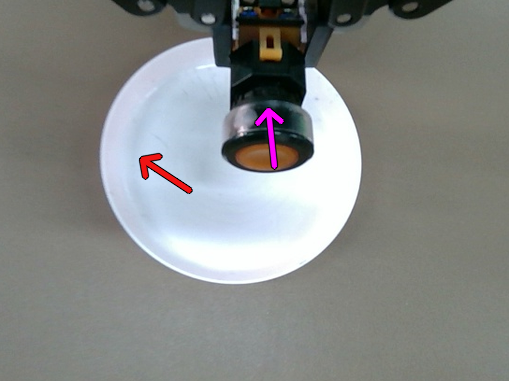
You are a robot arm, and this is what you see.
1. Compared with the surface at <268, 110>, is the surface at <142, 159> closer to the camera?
no
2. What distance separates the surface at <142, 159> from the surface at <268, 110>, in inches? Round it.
6
